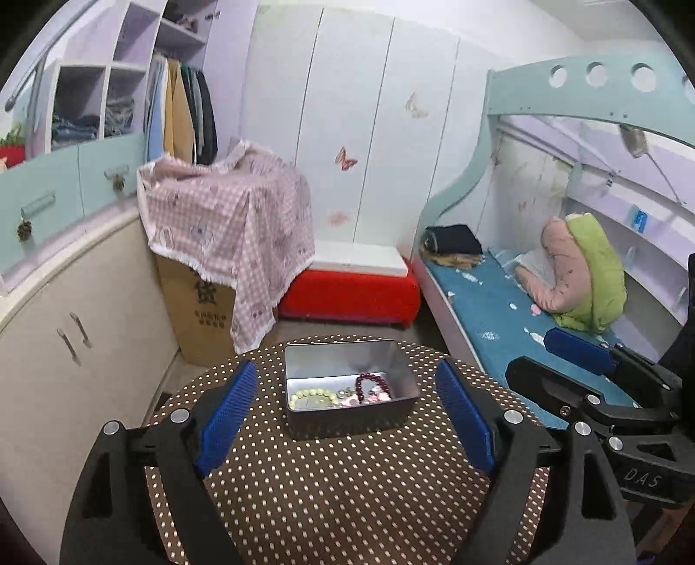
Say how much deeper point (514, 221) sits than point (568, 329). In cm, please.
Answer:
54 centimeters
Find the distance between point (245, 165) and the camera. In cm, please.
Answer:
120 centimeters
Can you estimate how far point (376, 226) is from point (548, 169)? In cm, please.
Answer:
136 centimeters
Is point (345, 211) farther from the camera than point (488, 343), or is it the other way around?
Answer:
Point (345, 211)
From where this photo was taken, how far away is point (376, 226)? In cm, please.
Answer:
162 centimeters
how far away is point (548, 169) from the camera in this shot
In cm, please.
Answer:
137 centimeters
